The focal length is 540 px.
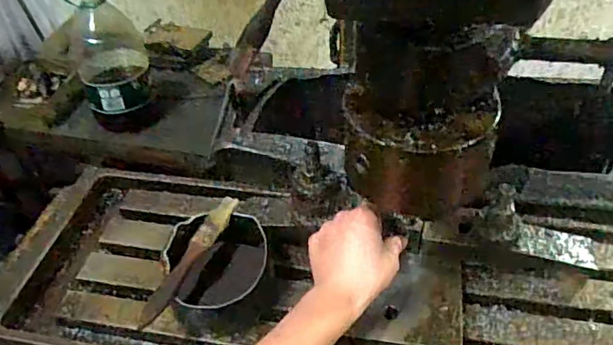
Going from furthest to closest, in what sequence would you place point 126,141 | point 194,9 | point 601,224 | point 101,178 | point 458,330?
point 194,9 > point 126,141 > point 101,178 > point 601,224 > point 458,330

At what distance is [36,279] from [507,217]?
0.499 m

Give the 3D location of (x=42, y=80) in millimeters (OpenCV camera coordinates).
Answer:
(-767, -268, 1567)

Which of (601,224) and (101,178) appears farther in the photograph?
(101,178)

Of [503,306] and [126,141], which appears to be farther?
[126,141]

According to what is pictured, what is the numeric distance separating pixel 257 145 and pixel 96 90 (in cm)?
82.6

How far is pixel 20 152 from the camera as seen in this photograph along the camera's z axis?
1.583m

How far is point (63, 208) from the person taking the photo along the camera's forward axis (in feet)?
2.125

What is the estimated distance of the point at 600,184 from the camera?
588 millimetres

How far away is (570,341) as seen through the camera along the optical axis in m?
0.492

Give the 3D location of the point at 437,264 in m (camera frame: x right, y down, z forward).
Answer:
(0.131, 0.092, 0.540)

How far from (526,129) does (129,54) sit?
1.013 meters

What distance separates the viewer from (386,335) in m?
0.481

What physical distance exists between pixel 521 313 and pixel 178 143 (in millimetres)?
1241

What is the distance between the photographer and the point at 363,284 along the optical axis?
1.474 ft

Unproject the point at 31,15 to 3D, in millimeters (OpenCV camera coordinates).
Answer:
(-1029, -588, 2016)

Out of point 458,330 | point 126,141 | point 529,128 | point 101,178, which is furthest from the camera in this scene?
point 126,141

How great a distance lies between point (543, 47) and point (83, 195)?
54.0 centimetres

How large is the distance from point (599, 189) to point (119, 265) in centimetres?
53.0

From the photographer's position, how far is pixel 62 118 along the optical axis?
160.8cm

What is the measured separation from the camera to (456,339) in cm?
47.9

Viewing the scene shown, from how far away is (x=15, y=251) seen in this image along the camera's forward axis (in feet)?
2.083

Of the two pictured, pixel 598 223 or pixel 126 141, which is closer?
pixel 598 223
